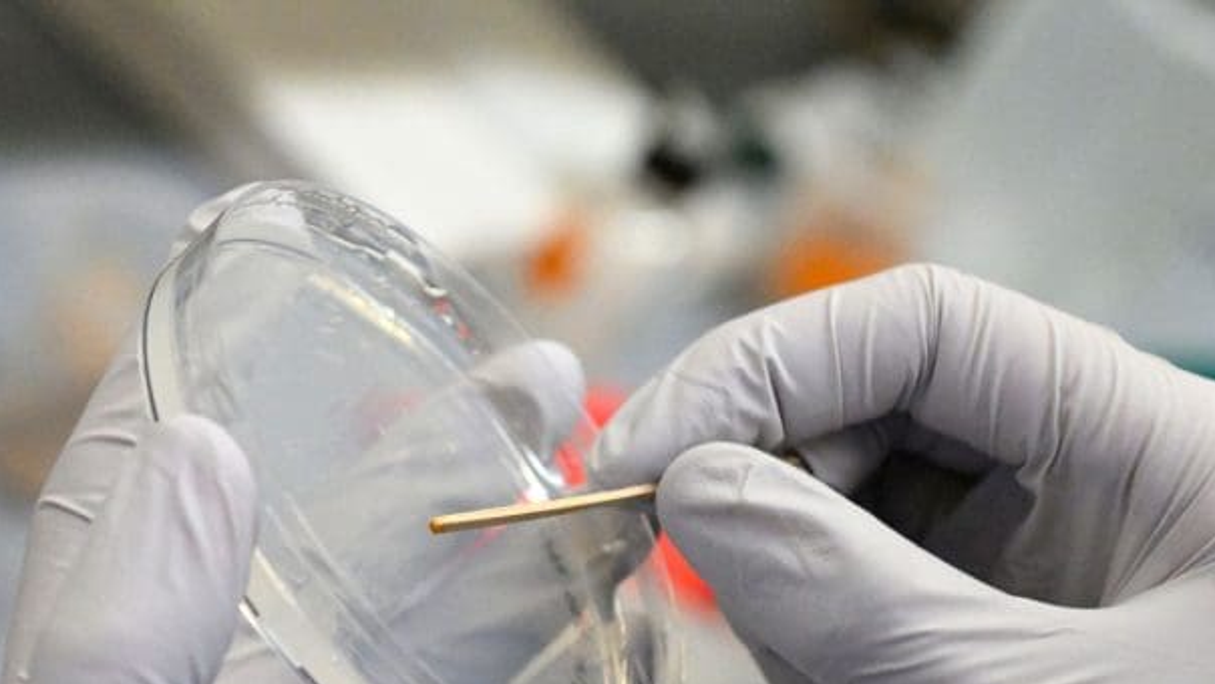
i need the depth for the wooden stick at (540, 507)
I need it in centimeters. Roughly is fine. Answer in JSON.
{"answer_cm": 41}

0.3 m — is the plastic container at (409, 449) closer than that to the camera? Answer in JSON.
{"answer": false}

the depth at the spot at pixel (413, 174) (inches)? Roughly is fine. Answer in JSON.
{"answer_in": 29}

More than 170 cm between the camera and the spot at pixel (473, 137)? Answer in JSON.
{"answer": false}

